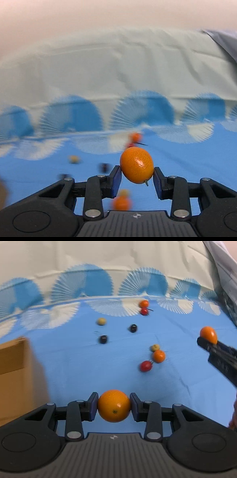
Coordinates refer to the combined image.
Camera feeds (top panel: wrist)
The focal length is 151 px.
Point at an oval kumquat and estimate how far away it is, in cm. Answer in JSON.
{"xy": [136, 164], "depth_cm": 12.9}
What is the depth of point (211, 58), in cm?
58.0
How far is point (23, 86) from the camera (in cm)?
47.8
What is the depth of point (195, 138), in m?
0.528
